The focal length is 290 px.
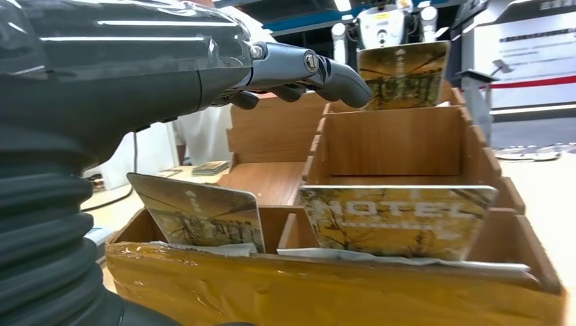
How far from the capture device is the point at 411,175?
0.717 ft

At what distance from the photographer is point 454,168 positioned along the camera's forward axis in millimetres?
205

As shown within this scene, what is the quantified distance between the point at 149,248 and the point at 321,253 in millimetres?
88

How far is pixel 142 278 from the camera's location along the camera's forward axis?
0.15 metres

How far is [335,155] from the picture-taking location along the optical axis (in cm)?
23.0

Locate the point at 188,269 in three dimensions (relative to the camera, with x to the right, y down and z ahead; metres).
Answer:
(-0.047, 0.049, 0.138)

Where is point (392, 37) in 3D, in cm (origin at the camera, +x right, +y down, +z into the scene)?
(69.3, -85.5, 194.5)

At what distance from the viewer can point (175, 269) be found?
0.14m

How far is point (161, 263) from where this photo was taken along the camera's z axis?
0.467 ft

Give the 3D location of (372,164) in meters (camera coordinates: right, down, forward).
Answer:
(0.064, -0.001, 0.224)

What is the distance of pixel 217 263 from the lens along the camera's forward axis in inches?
5.19

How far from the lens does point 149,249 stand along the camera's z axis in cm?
14.7

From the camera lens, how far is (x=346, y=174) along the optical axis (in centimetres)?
23.3
